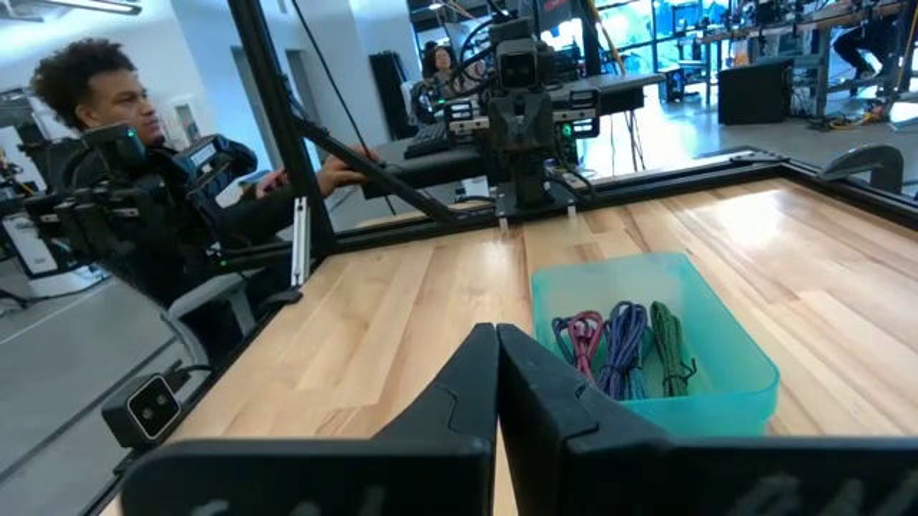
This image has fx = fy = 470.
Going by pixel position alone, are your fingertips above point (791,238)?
no
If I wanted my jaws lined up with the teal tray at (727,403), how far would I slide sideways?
12.5 cm to the right
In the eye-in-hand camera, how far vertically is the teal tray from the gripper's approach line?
9.2 cm down
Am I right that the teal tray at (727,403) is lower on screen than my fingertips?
yes
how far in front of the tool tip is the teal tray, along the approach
9.5 cm
